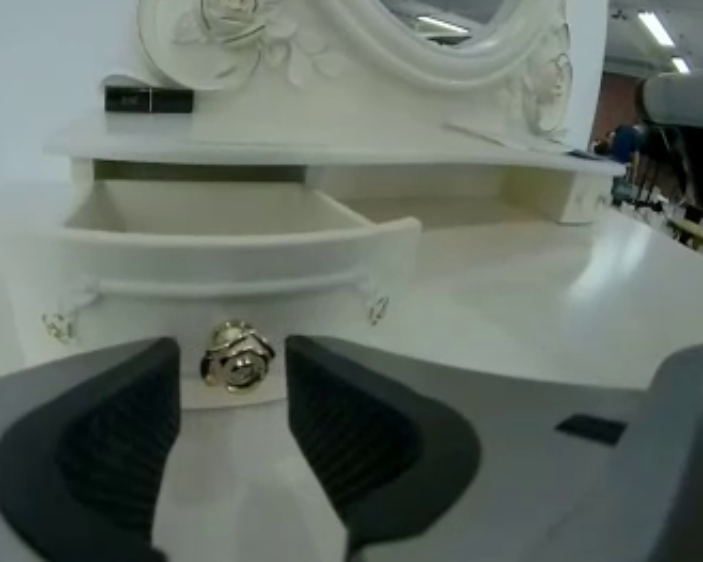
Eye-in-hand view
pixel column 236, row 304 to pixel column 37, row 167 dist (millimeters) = 276
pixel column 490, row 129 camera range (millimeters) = 426
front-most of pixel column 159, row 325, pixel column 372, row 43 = pixel column 159, row 325
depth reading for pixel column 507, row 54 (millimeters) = 367
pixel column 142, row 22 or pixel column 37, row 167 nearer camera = pixel column 142, row 22
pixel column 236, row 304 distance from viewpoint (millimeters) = 107
